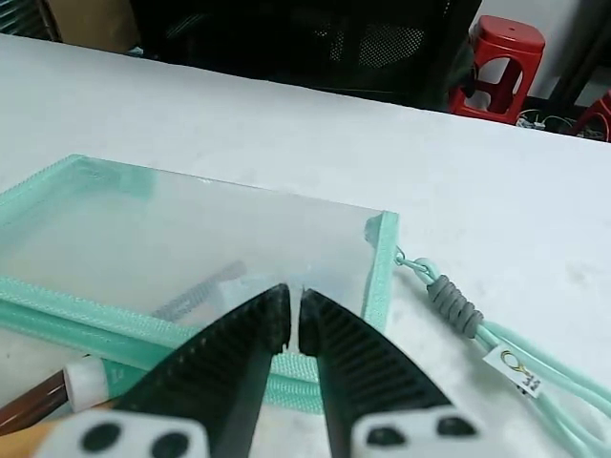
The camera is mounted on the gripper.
Given the pouch at (192, 238) and the small white tag at (516, 369), return the one farther from the camera. Tell me briefly.
Answer:
Farther: the pouch
What's the camera depth reading for the surface at (570, 42) in centimeters? Tell me briefly.
Answer:
Around 149.9 cm.
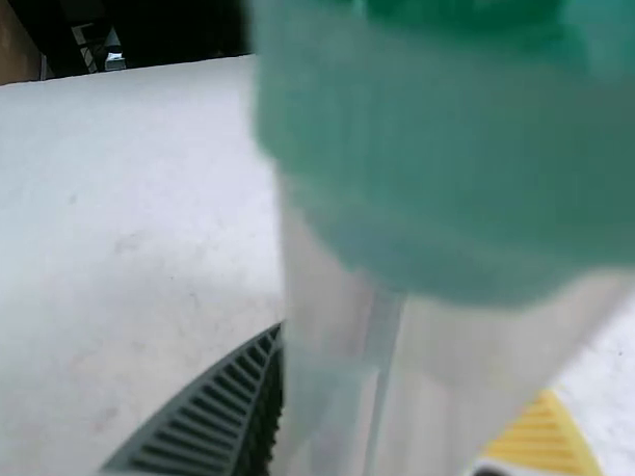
Given the surface at (627, 419) and the surface at (74, 191), return the one farther from the camera. Tell me briefly.
Answer:
Farther: the surface at (74, 191)
What's the camera depth reading for the surface at (130, 205) in centimeters? Tell me briefly.
Answer:
Around 32.6 cm.
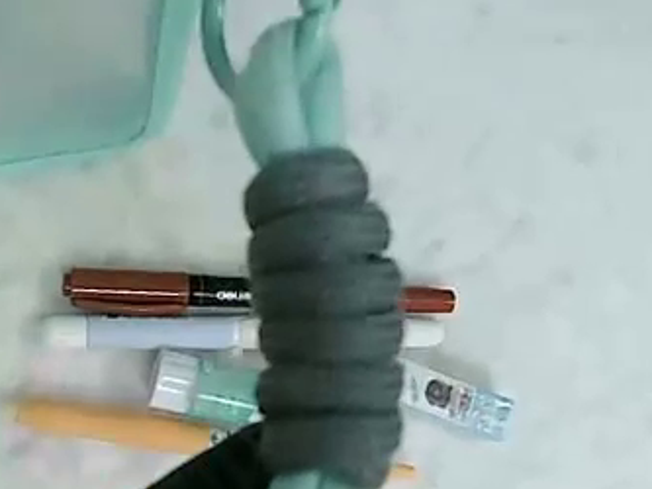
Given the grey wrap at (320, 315) and the surface at (141, 67), return the one farther from the camera. Tell me briefly.
Answer:
Farther: the surface at (141, 67)
What's the camera depth reading for the surface at (645, 329) in centimeters? Tell me briefly.
Answer:
Around 37.4 cm.
